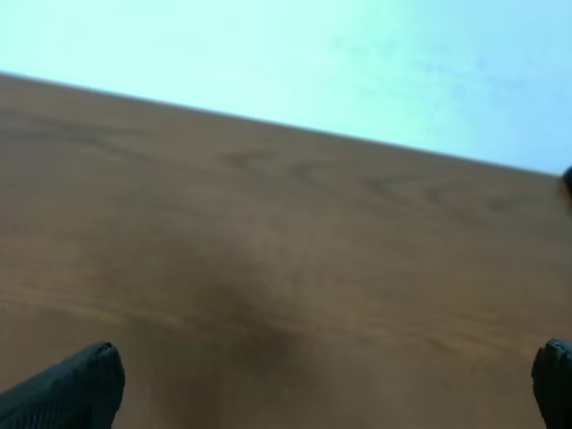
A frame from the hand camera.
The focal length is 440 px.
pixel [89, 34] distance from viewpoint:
589mm
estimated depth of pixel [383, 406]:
401mm
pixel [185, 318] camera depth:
433mm
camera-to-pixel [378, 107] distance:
640mm
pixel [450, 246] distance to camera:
558mm
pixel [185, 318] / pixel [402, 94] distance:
427mm
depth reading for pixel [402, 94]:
620mm
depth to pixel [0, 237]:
462mm
